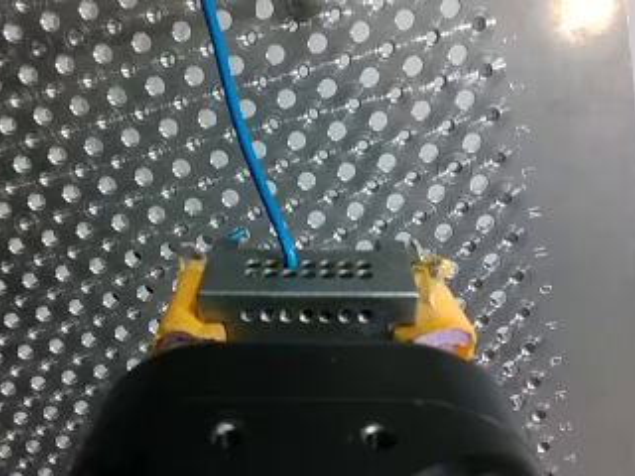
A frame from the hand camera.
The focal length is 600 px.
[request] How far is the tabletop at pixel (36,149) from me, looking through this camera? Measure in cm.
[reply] Maybe 30.3 centimetres.
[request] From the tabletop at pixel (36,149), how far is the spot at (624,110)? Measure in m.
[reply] Looks like 0.292 metres.
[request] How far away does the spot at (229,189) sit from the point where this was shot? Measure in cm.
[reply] 30.4 centimetres or so.
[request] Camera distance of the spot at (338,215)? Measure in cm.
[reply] About 31.5 centimetres.
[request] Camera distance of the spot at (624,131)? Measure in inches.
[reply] About 11.8 inches from the camera.
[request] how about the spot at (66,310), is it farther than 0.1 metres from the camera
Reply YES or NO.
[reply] YES
